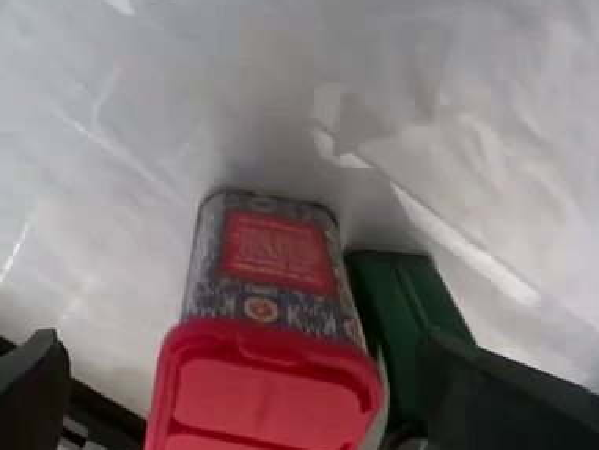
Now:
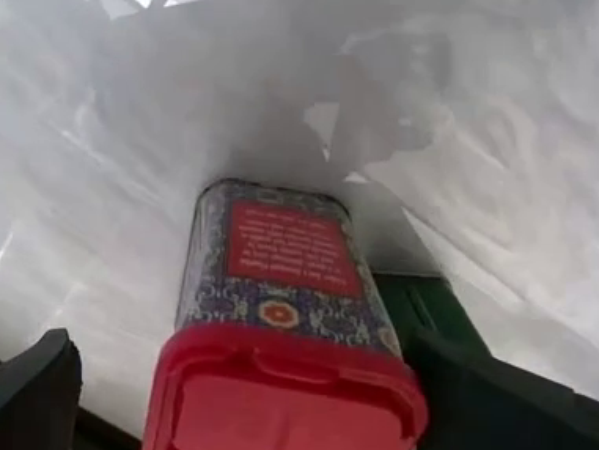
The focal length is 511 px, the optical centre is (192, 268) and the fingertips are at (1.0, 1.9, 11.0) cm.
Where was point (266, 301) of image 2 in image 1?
[251, 298]
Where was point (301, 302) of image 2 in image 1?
[281, 300]
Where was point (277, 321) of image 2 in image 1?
[259, 316]
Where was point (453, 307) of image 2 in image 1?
[437, 286]
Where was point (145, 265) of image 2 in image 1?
[155, 261]
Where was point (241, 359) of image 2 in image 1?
[228, 346]
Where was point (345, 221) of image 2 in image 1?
[329, 226]
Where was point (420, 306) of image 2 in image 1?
[406, 282]
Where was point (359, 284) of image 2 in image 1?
[333, 284]
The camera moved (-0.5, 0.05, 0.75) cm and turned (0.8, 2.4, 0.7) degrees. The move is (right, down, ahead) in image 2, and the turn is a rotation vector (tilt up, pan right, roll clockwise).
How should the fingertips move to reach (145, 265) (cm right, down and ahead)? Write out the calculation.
Same point in image 1: (155, 261)
Lens distortion: small
Corrected for the turn = (155, 261) rotated by (-0.8, -2.4, -0.7) degrees = (133, 269)
Shift in x = 133 - 145 = -12 px
Pixels from centre = 133 - 192 = -59 px
Depth = (focal length * move right - pixels from centre * move ahead) / shift = (511 * (-0.5) - (-59) * 0.75) / (-12) = (-255.5 - (-44.25)) / (-12) = -211.25 / (-12) = 17.6 cm
Right of the camera = (x - centre x) * depth / focal length = (145 - 192) * 17.6 / 511 = -1.6 cm
Down from the camera = (y - centre y) * depth / focal length = (265 - 268) * 17.6 / 511 = -0.1 cm
From the fingertips = (right, down, depth) - fingertips = (-1.6, -0.1, 17.6) - (1.0, 1.9, 11.0) = (-2.6, -2.0, 6.6) cm
If I closed now, would that point be between the fingertips? no
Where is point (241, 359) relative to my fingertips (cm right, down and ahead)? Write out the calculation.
Same point in image 1: (228, 346)
Lens distortion: small
Corrected for the turn = (228, 346) rotated by (-0.8, -2.4, -0.7) degrees = (208, 353)
Shift in x = 208 - 241 = -33 px
Pixels from centre = 208 - 192 = 16 px
Depth = (focal length * move right - pixels from centre * move ahead) / shift = (511 * (-0.5) - 16 * 0.75) / (-33) = (-255.5 - 12) / (-33) = -267.5 / (-33) = 8.1 cm
Right of the camera = (x - centre x) * depth / focal length = (241 - 192) * 8.1 / 511 = 0.8 cm
Down from the camera = (y - centre y) * depth / focal length = (359 - 268) * 8.1 / 511 = 1.4 cm
From the fingertips = (right, down, depth) - fingertips = (0.8, 1.4, 8.1) - (1.0, 1.9, 11.0) = (-0.2, -0.5, -2.9) cm
If I closed now, would that point be between the fingertips? maybe
